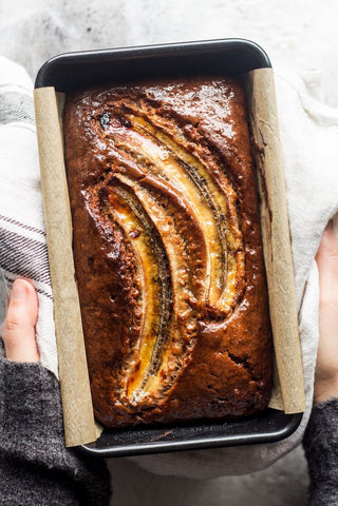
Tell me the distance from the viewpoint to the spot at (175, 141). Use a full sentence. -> Along the camera's viewing axis, the spot at (175, 141) is 50 cm out.
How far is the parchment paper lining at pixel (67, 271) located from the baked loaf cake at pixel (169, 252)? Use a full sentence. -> The straight-line distance between the parchment paper lining at pixel (67, 271) and the baked loaf cake at pixel (169, 252) is 6 cm.
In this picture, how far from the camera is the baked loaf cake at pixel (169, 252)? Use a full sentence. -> From the lens, the baked loaf cake at pixel (169, 252) is about 50 cm away.
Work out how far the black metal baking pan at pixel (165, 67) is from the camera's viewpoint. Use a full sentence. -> From the viewpoint of this photo, the black metal baking pan at pixel (165, 67) is 51 cm away.
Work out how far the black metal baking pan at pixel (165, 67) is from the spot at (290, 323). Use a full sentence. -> The spot at (290, 323) lies at a distance from the black metal baking pan at pixel (165, 67) of about 18 cm.
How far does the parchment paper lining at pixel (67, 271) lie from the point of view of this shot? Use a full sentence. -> The parchment paper lining at pixel (67, 271) appears at a camera distance of 50 cm.
